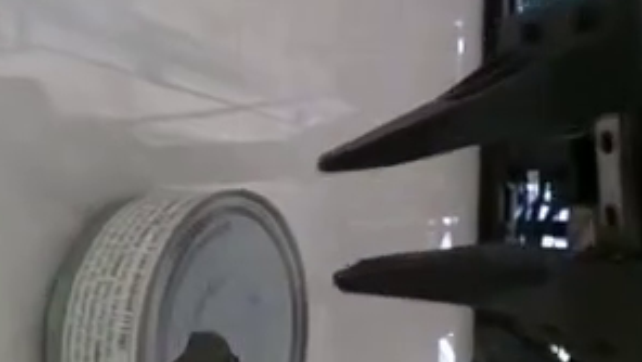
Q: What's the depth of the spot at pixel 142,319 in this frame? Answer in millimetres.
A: 162 millimetres
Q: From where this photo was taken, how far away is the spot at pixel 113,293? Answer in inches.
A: 6.6 inches
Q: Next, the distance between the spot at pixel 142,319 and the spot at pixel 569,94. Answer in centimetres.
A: 11.3 centimetres
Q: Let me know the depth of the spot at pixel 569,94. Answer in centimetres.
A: 16.8 centimetres
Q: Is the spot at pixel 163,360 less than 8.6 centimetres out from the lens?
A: no
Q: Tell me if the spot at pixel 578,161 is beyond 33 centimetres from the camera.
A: no
